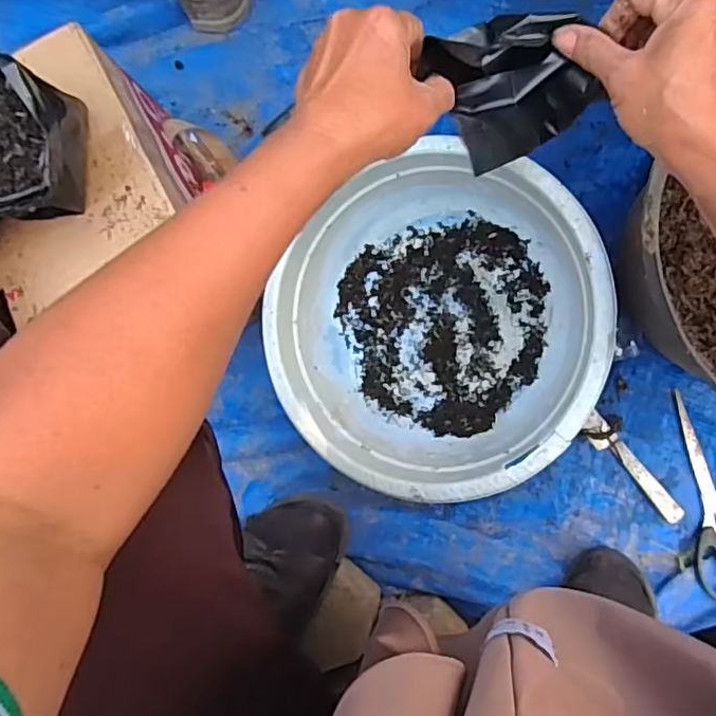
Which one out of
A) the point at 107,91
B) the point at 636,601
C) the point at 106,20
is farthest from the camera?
the point at 106,20

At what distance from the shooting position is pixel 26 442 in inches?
8.48

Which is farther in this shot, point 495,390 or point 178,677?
point 495,390

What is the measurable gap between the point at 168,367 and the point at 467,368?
417 millimetres

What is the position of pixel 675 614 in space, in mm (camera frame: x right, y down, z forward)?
(310, 248, 584)

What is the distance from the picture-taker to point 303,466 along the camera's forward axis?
2.095 ft

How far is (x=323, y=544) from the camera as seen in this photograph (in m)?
0.587

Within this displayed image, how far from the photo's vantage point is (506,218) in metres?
0.578

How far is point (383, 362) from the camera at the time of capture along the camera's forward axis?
642mm

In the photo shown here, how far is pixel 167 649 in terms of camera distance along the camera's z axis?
30.5 centimetres

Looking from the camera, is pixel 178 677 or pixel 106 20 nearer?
pixel 178 677

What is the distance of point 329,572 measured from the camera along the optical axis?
58.6 centimetres

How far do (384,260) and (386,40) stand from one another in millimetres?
344

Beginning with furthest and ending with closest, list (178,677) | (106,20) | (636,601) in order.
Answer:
1. (106,20)
2. (636,601)
3. (178,677)

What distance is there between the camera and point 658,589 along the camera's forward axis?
23.37 inches

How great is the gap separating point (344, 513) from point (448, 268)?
10.37 inches

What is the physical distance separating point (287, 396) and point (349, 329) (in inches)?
4.53

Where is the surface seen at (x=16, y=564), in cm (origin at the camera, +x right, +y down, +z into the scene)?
(-10.3, 6.2, 20.7)

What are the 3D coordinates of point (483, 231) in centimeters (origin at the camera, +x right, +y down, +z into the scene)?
(12.9, -12.9, 59.7)

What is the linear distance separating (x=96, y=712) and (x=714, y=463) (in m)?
0.566

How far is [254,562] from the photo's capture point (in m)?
0.583

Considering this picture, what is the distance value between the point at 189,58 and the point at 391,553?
1.906 feet

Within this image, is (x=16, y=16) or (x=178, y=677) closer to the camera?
(x=178, y=677)
